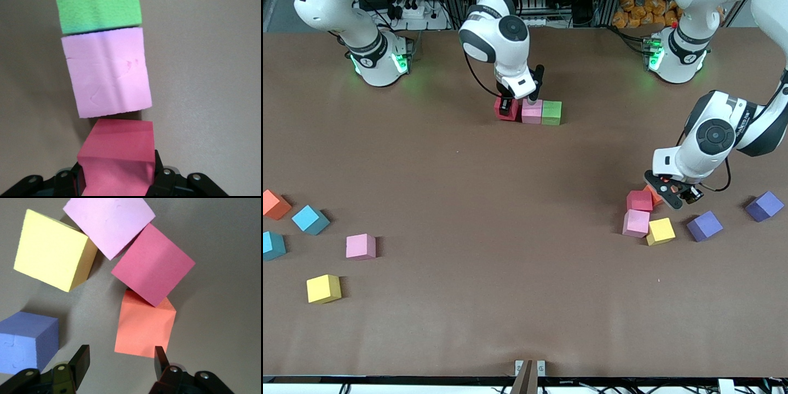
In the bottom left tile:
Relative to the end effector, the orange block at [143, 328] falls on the right.
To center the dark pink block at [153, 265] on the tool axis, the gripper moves 3.1 centimetres to the right and 9.4 centimetres up.
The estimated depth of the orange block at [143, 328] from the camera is 17.5 centimetres.
